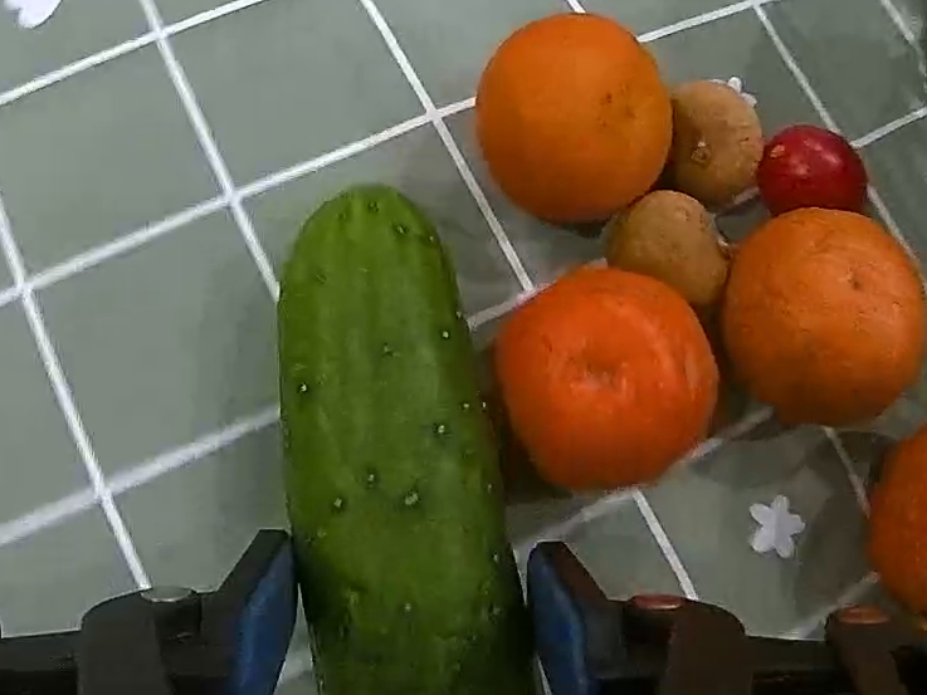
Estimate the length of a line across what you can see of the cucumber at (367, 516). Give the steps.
Physical span ≈ 3.5 cm
Edge pixels: (290, 530), (504, 494)
Span in pixels = √((504 − 290)² + (530 − 494)²) = 217 px
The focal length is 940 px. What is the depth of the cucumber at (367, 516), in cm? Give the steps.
Depth = focal length × physical span / span in pixels = 940 × 3.5 / 217 = 15.2 cm
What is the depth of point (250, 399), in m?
0.187
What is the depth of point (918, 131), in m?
0.231
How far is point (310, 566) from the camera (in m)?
0.145
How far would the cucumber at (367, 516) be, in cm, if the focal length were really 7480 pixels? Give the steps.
Depth = focal length × physical span / span in pixels = 7480 × 3.5 / 217 = 120.6 cm
